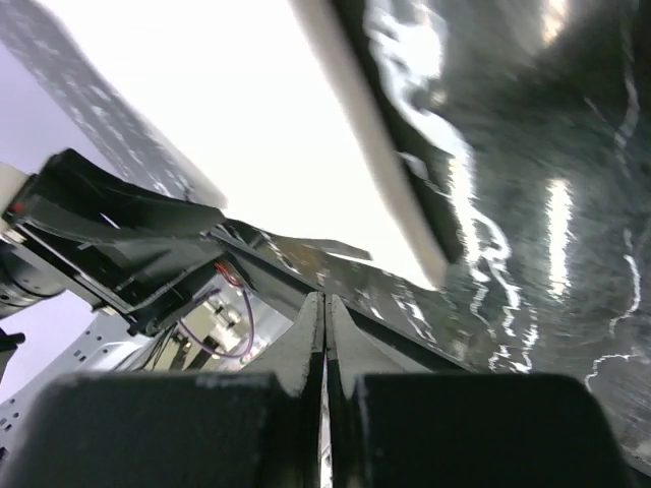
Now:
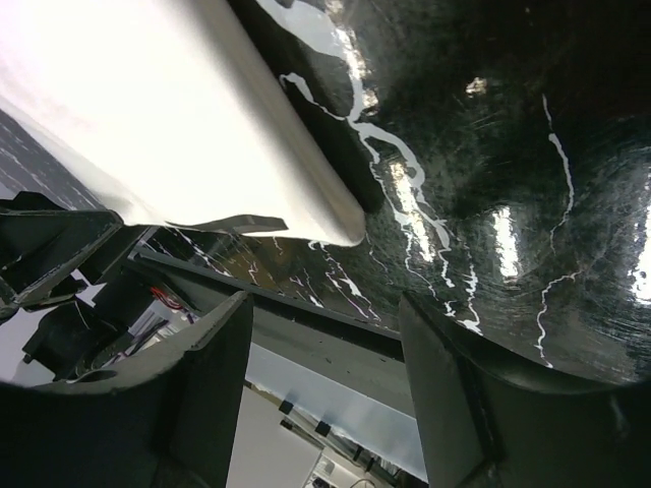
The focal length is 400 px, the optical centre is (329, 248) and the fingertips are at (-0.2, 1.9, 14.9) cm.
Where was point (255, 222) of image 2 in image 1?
[342, 248]
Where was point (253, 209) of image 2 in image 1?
[345, 240]
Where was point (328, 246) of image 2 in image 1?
[403, 279]
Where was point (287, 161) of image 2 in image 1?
[393, 218]
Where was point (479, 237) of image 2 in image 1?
[546, 307]
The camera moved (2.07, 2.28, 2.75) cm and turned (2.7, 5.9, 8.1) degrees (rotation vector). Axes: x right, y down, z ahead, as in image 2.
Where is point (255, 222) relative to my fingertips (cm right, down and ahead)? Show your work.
Same point in image 1: (342, 248)
Lens distortion: small
With the camera's turn undone = (342, 248) rotated by (-2.7, -5.9, -8.1) degrees = (302, 268)
Shift in x = 302 - 255 = 47 px
Pixels from centre = 302 - 329 = -27 px
Depth = (focal length × move right - pixels from centre × move ahead) / shift = (400 × 2.07 - (-27) × 2.75) / 47 = (828 - (-74.25)) / 47 = 902.25 / 47 = 19.2 cm
Right of the camera = (x - centre x) × depth / focal length = (255 - 329) × 19.2 / 400 = -3.6 cm
Down from the camera = (y - centre y) × depth / focal length = (222 - 248) × 19.2 / 400 = -1.2 cm
From the fingertips = (right, down, depth) - fingertips = (-3.6, -1.2, 19.2) - (-0.2, 1.9, 14.9) = (-3.4, -3.1, 4.3) cm
Between the fingers? no
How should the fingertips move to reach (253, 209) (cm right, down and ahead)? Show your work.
Same point in image 1: (345, 240)
Lens distortion: small
With the camera's turn undone = (345, 240) rotated by (-2.7, -5.9, -8.1) degrees = (304, 260)
Shift in x = 304 - 253 = 51 px
Pixels from centre = 304 - 329 = -25 px
Depth = (focal length × move right - pixels from centre × move ahead) / shift = (400 × 2.07 - (-25) × 2.75) / 51 = (828 - (-68.75)) / 51 = 896.75 / 51 = 17.6 cm
Right of the camera = (x - centre x) × depth / focal length = (253 - 329) × 17.6 / 400 = -3.3 cm
Down from the camera = (y - centre y) × depth / focal length = (209 - 248) × 17.6 / 400 = -1.7 cm
From the fingertips = (right, down, depth) - fingertips = (-3.3, -1.7, 17.6) - (-0.2, 1.9, 14.9) = (-3.1, -3.6, 2.7) cm
Between the fingers? no
